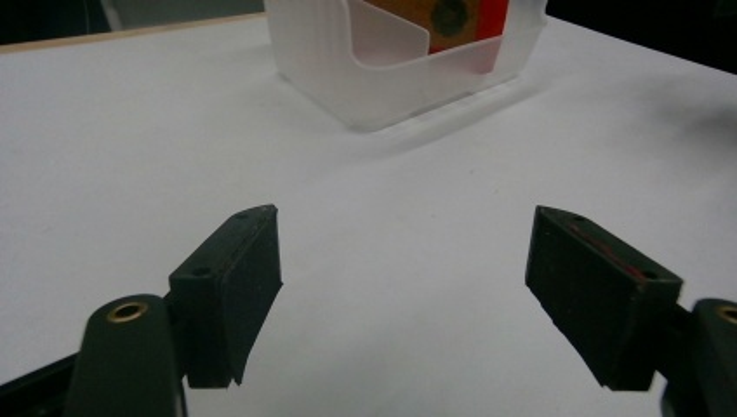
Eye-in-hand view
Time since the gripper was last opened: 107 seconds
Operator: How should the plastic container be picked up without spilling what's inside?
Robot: Grip it gently and keep it level
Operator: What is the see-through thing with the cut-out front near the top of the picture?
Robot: A translucent plastic bin
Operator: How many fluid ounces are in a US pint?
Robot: There are 16 US fluid ounces in a US pint.
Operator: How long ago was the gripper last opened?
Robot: 107 seconds ago
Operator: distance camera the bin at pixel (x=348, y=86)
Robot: 25.1 cm
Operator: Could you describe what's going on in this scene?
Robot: Two dark gripper fingers are held open above a plain white surface, with nothing between them. Beyond them sits a translucent plastic container holding something red and brownish-orange. The background at the top is mostly dark.
